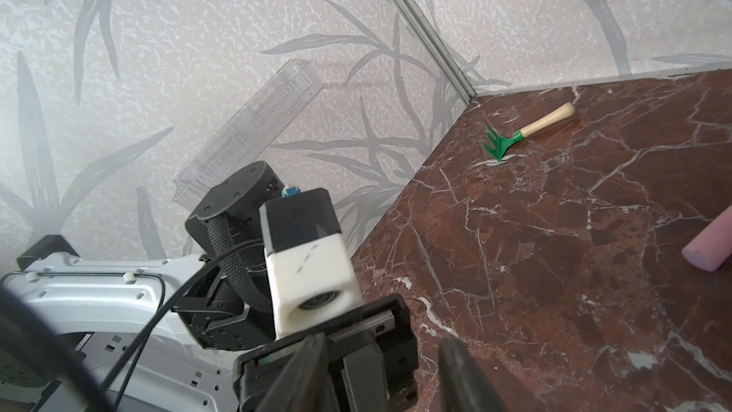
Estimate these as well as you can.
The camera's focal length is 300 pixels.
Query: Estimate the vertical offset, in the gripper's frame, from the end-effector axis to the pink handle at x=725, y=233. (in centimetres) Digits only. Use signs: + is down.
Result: 7.7
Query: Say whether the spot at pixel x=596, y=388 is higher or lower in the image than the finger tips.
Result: lower
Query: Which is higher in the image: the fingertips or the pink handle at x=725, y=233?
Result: the pink handle at x=725, y=233
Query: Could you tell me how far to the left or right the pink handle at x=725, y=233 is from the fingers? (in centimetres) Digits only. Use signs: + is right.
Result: 31.4
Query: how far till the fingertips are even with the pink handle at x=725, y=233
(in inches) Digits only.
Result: 6.4
